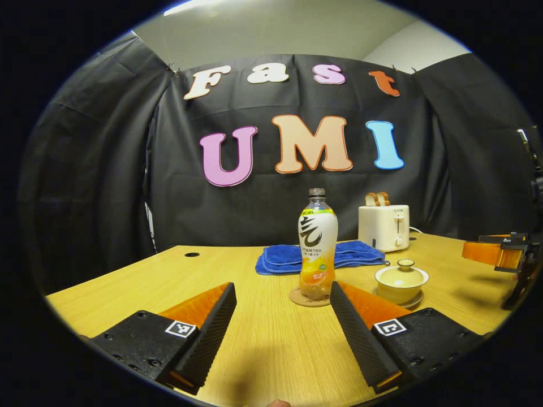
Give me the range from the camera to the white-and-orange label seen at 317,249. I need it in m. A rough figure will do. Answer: Close to 0.24 m.
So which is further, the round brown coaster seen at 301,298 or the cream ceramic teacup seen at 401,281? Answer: Farther: the round brown coaster
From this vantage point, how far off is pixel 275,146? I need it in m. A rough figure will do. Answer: The depth is 0.75 m.
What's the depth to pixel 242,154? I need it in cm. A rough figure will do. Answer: Close to 76 cm.
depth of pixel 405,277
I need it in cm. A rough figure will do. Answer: I'd estimate 19 cm.
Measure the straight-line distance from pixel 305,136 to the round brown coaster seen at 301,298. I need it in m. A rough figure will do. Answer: Roughly 0.72 m.
